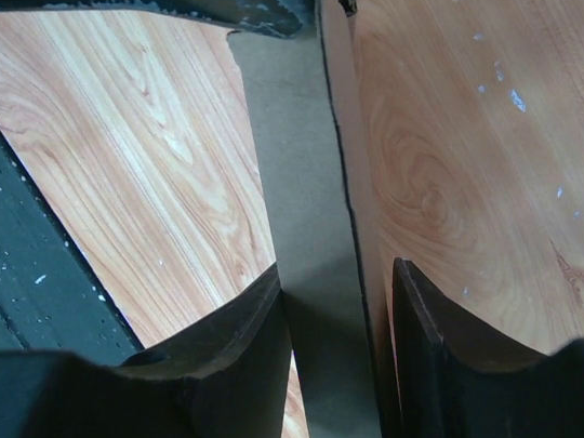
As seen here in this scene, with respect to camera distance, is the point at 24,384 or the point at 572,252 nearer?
the point at 24,384

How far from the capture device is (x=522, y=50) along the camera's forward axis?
155 mm

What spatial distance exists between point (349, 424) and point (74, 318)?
0.19m

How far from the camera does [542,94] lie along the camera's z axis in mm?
157

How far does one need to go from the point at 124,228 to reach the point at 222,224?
0.05m

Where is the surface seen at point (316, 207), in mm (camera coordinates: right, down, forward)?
(6, -3, 103)

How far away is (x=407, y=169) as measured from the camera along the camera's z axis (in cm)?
18.0

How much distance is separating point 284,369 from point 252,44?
80 millimetres

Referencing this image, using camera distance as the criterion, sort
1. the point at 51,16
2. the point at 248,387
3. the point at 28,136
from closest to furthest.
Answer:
the point at 248,387
the point at 51,16
the point at 28,136

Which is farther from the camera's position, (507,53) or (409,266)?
(507,53)

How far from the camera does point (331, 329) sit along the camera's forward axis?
0.365 feet

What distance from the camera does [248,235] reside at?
0.21 m

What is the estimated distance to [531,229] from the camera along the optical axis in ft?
0.56

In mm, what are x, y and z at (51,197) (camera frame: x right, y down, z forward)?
(-117, -11, 242)

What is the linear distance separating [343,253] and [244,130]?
10.8 centimetres

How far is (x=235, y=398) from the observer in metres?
0.07

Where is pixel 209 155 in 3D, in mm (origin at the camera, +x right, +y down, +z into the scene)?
(-35, -28, 207)

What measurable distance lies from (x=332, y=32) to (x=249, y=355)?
0.205ft

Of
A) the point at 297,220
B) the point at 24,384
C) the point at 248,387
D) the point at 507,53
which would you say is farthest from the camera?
the point at 507,53

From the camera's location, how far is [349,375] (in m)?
0.11

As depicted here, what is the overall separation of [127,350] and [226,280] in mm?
75

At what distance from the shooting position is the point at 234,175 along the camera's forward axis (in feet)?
0.68

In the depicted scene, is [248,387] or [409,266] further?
[409,266]
